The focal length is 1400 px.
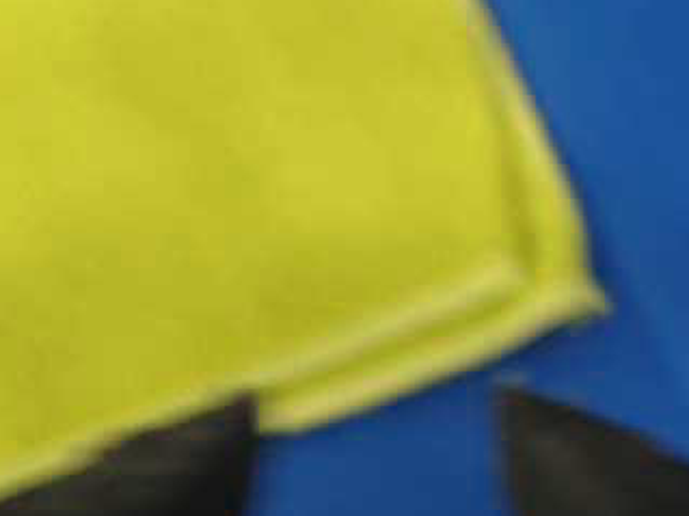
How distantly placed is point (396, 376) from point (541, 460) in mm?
180

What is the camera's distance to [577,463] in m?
0.117

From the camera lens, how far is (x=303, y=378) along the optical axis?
310 mm

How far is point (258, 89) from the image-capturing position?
34.5cm

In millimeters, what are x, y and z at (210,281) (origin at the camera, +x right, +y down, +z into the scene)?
(-30, 5, 321)

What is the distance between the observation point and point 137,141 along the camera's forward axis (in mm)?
339

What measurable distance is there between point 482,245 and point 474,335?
2.3cm

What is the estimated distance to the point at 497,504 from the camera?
29.3 centimetres

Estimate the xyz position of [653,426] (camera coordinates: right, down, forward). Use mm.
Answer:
(66, 36, 298)

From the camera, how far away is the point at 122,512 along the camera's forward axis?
0.341ft

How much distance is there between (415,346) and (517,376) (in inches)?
0.92

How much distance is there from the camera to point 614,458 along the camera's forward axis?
0.390 ft

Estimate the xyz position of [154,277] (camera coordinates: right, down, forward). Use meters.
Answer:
(-0.043, 0.004, 0.321)

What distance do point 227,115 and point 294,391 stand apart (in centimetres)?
7.4

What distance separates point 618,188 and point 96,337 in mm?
124

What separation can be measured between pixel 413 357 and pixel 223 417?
177 mm

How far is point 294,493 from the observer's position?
11.80 inches

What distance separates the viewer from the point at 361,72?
0.344 m
